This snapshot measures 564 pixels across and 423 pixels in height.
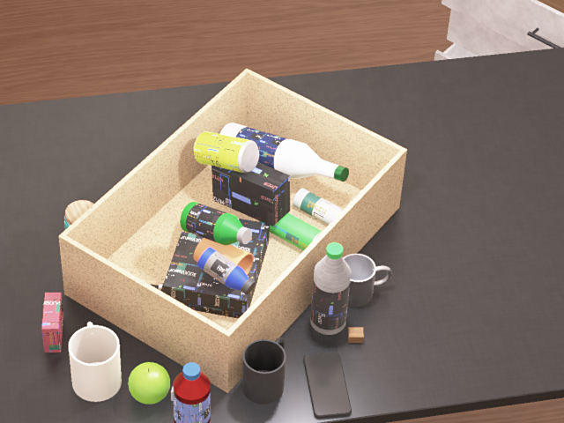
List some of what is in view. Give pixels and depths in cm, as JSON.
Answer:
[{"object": "box", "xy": [52, 322], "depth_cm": 290.6}]

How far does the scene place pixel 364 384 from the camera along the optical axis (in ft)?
9.596

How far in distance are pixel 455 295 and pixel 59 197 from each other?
843mm

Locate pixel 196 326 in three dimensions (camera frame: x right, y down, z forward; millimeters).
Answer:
(-156, 209, 2823)

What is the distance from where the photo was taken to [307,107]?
3.211 meters

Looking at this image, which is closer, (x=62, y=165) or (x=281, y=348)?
(x=281, y=348)

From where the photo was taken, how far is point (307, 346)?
117.40 inches

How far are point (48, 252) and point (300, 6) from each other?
6.686 feet

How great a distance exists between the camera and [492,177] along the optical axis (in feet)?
10.874

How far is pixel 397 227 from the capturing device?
320.4 cm

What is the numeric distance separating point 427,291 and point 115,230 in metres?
0.633

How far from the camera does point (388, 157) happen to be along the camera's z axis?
315.4 cm

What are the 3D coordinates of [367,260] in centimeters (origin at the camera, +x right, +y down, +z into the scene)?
(16.9, 9.6, 304.7)

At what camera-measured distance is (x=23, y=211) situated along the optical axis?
319.6 cm

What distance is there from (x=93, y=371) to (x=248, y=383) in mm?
285

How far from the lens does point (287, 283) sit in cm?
290.1

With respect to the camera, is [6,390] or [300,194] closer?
[6,390]

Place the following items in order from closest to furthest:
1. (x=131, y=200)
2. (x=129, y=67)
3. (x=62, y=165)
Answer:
(x=131, y=200) < (x=62, y=165) < (x=129, y=67)
